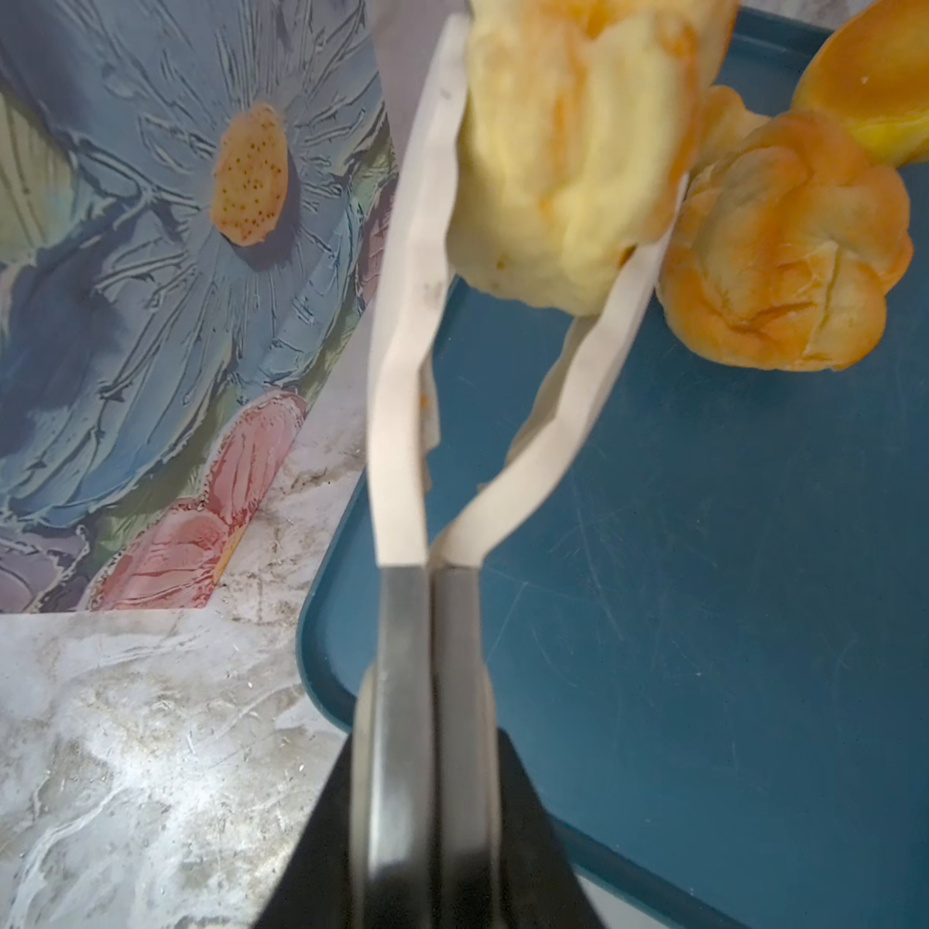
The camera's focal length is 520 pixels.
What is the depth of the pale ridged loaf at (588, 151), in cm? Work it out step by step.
True size: about 3.7 cm
Edges: (459, 140), (690, 160)
Apparent size = sqrt((690 - 459)^2 + (160 - 140)^2) = 232 px
Depth = focal length * true size / apparent size = 520 * 3.7 / 232 = 8.3 cm
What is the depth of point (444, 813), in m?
0.061
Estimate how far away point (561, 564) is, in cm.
22.6
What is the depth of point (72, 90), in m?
0.100
